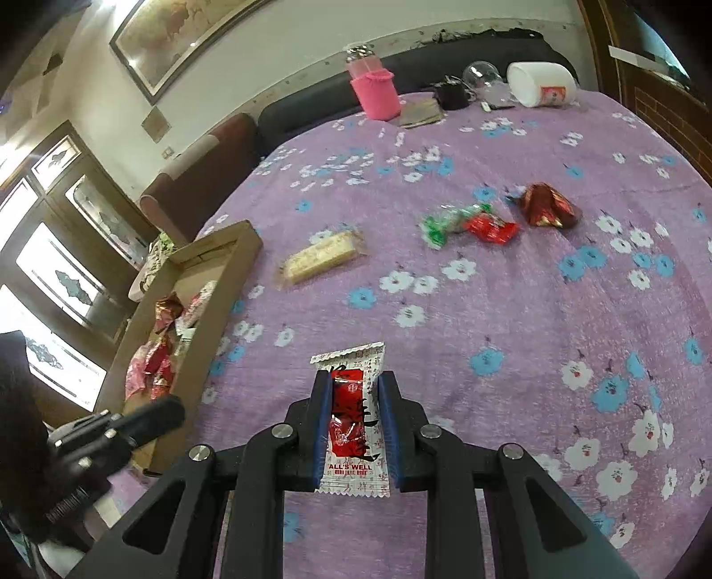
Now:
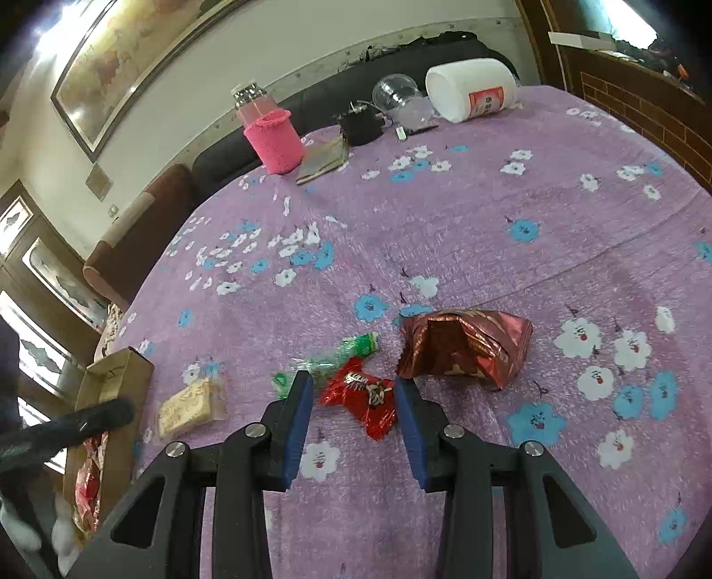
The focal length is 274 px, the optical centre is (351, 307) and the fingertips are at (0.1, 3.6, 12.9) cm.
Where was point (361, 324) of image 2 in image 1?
[480, 200]
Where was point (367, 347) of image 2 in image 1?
[488, 209]
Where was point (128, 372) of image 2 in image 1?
[243, 239]
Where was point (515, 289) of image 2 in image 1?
[570, 196]
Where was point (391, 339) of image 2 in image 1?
[502, 207]
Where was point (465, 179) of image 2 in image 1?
[536, 142]
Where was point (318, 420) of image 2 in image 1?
[456, 248]
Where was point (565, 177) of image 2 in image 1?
[603, 152]
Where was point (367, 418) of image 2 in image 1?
[496, 238]
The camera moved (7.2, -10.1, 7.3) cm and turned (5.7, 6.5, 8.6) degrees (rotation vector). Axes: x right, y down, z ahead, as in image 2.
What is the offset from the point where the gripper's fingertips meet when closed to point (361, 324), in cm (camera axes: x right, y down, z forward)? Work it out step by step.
Match in image 1: (480, 200)
Lens distortion: too large to triangulate
Estimated depth ~ 16.7 cm
Right of the camera = (x - centre x) * depth / focal length = (361 - 351) * 16.7 / 274 = 0.6 cm
Down from the camera = (y - centre y) * depth / focal length = (324 - 307) * 16.7 / 274 = 1.0 cm
Offset = (right, down, depth) - fingertips = (0.6, 1.0, 16.7) - (0.1, 3.6, 12.9) = (0.5, -2.6, 3.8) cm
Between the fingers? no
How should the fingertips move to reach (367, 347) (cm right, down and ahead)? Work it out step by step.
Match in image 1: (488, 209)
Lens distortion: too large to triangulate
Estimated depth ~ 15.2 cm
Right of the camera = (x - centre x) * depth / focal length = (367 - 351) * 15.2 / 274 = 0.9 cm
Down from the camera = (y - centre y) * depth / focal length = (347 - 307) * 15.2 / 274 = 2.2 cm
Offset = (right, down, depth) - fingertips = (0.9, 2.2, 15.2) - (0.1, 3.6, 12.9) = (0.8, -1.4, 2.3) cm
Between the fingers? no
